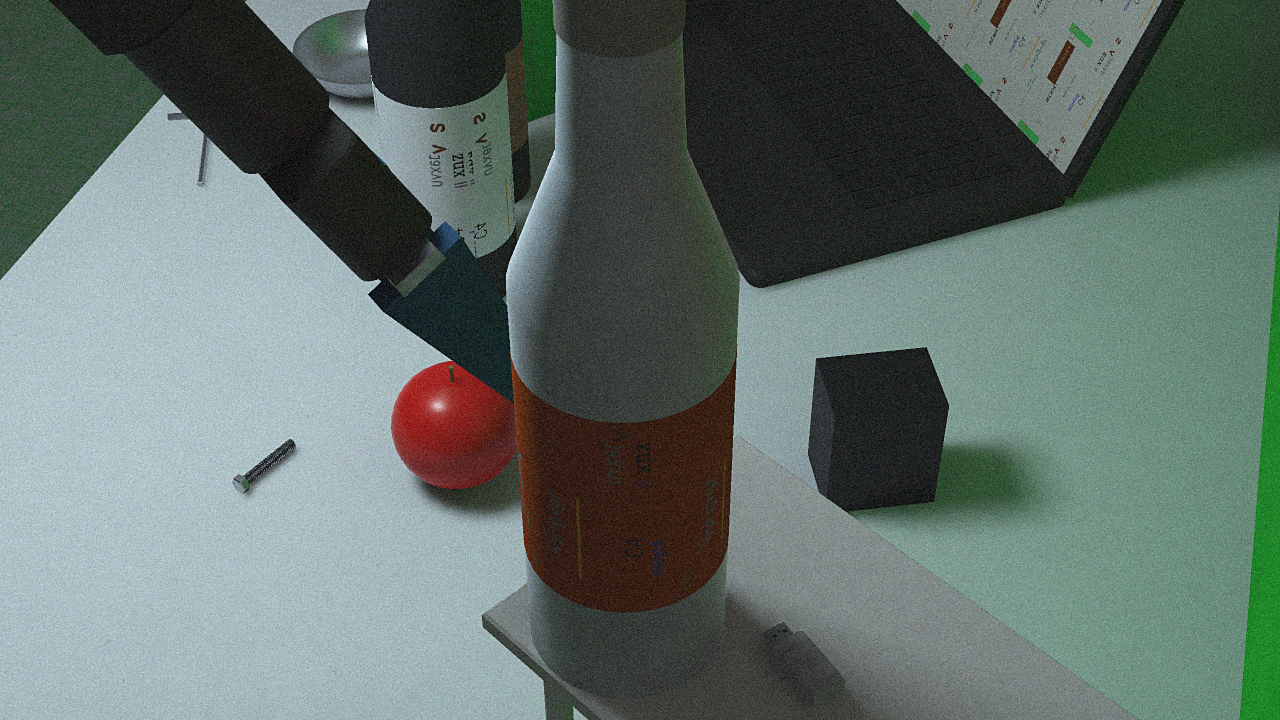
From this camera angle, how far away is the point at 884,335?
1.077 m

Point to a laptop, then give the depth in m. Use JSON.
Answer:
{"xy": [899, 117], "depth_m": 1.220}

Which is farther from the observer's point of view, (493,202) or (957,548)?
(493,202)

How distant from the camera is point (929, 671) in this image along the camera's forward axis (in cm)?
54.0

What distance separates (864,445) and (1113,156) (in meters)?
0.382

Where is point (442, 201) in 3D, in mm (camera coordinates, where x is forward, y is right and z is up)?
(1036, -114, 91)

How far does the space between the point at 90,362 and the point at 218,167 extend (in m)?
0.196

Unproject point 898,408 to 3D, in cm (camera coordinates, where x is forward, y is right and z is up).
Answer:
(92.5, 13.3, -2.5)

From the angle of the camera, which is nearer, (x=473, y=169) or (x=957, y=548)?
(x=957, y=548)

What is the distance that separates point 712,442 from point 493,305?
21.2cm

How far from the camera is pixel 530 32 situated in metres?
1.193

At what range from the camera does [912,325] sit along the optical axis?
3.555 ft

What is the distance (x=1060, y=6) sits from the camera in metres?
1.168

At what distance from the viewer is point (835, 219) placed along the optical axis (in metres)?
1.140

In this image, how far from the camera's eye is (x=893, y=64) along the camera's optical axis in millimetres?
1267

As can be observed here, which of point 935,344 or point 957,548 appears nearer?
point 957,548

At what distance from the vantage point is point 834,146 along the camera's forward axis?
1.196 metres

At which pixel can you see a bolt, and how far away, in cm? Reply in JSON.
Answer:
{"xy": [262, 467], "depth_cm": 99.0}

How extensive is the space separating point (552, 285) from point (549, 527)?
0.085 metres
